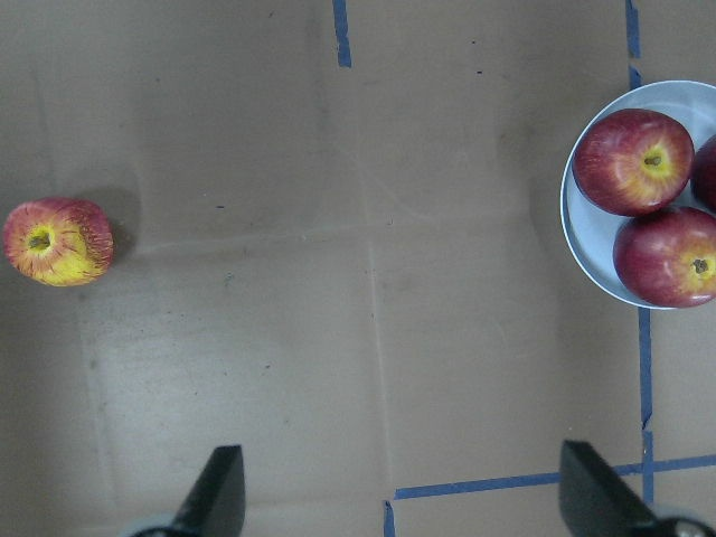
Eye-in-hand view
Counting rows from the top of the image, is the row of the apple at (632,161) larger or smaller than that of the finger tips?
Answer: Smaller.
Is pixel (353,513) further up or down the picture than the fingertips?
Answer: Down.
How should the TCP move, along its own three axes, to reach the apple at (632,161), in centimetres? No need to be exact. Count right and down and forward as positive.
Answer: (18, -11, 22)
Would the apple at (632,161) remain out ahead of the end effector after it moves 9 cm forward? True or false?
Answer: True.
